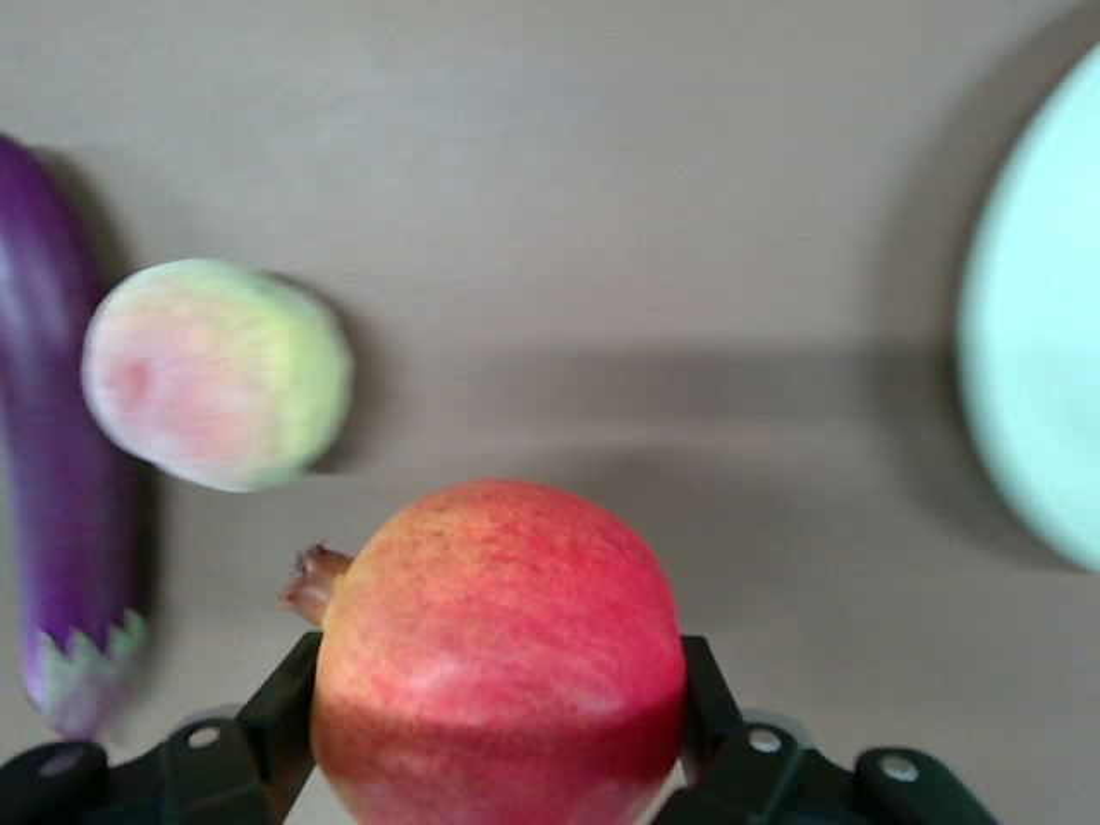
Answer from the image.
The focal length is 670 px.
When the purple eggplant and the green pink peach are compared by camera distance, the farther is the purple eggplant.
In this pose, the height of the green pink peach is 0.066 meters.
